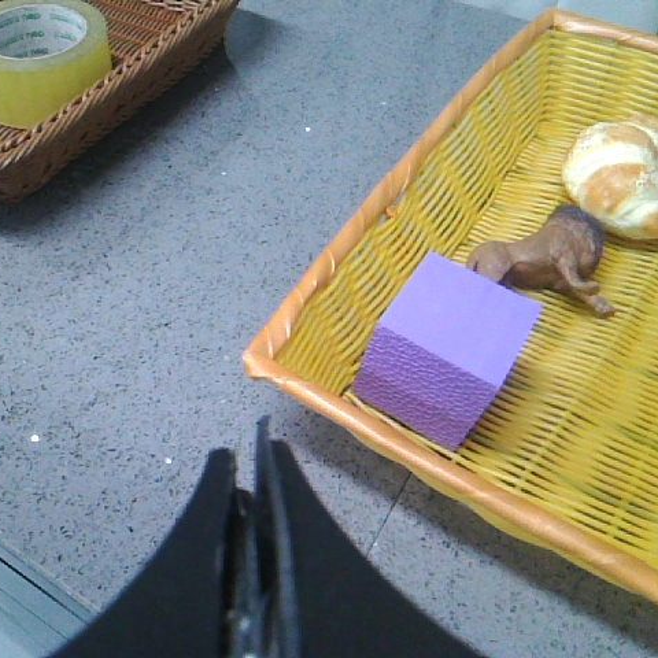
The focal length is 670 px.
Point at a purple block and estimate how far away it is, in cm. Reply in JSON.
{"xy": [444, 346], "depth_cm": 30.3}
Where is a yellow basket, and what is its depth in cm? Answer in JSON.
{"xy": [569, 465], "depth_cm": 33.7}
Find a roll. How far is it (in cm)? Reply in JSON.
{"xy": [18, 71], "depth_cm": 47.5}
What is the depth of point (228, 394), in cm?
37.8
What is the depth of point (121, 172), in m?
0.502
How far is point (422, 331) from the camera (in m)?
0.308
